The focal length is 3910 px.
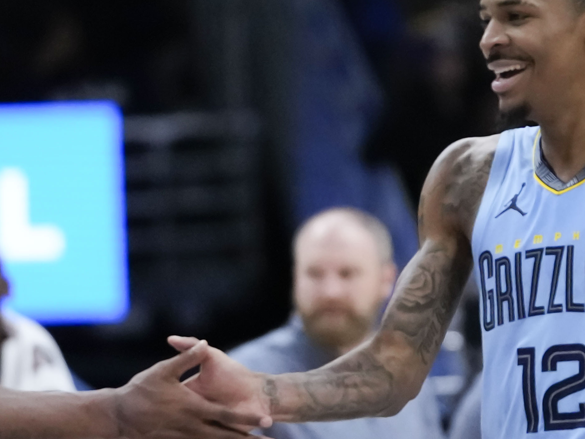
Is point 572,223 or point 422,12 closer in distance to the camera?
point 572,223

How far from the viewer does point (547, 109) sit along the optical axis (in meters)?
7.83

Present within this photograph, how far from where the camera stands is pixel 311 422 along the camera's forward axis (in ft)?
30.1

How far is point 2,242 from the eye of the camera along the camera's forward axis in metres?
20.4

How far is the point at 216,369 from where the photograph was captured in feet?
25.2

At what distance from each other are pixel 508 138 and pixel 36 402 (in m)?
1.48

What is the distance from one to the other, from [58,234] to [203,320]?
1724 millimetres

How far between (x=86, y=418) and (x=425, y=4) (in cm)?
1546

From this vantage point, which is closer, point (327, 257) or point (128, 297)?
point (327, 257)

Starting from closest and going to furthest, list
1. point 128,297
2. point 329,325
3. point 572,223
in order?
point 572,223, point 329,325, point 128,297

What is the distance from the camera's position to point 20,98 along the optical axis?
21598 mm

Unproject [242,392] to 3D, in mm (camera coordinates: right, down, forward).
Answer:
(-100, 343, 7772)

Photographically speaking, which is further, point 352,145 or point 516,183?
point 352,145

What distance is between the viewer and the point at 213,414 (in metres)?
7.64

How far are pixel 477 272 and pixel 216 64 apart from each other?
54.0 feet

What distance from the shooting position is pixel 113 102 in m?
20.5

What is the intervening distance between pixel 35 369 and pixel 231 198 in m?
11.0

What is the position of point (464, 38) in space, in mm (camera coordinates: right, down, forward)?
(922, -971, 20945)

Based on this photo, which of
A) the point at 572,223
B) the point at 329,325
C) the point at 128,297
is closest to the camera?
the point at 572,223

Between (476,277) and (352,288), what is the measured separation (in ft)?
9.78

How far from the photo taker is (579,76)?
7.84m

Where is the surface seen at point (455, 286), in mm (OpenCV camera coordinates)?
(346, 143, 8314)

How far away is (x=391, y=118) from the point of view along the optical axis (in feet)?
66.8
